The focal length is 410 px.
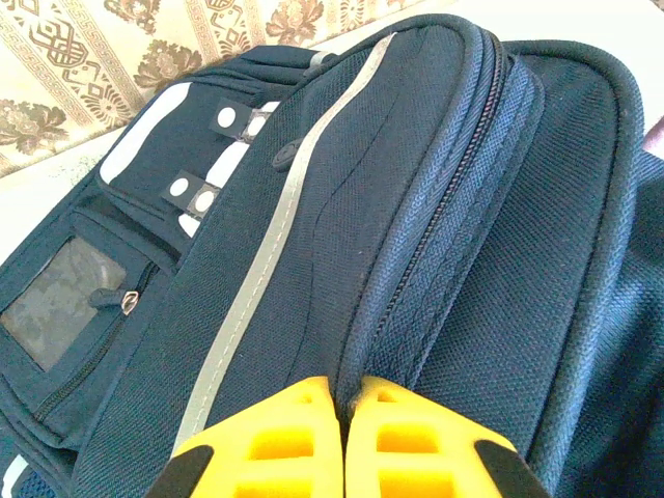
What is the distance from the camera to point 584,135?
0.344ft

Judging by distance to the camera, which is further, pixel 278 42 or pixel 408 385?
pixel 278 42

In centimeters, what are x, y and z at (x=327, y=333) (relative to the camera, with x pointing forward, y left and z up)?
(9.4, 0.2, -2.0)

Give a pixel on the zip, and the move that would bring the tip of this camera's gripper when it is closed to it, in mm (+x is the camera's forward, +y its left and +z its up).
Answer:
(453,186), offset (3, -27, 50)

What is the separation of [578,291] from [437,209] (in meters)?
0.036

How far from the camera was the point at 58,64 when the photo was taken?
343 mm

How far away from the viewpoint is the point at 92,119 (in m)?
0.403

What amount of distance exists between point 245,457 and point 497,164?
88 mm

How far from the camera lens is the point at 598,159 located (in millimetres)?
100

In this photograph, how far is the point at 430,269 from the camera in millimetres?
93

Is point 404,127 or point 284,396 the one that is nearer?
point 284,396

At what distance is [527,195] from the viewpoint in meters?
0.105

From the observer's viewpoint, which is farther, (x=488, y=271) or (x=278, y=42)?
(x=278, y=42)

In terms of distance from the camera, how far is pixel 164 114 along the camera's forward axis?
34.2 cm

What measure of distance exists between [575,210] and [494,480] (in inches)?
2.76

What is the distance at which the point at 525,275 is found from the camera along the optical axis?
0.096m

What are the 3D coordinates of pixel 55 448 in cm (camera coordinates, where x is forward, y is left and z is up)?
(22.9, 16.0, -11.4)

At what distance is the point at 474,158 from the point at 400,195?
0.072ft
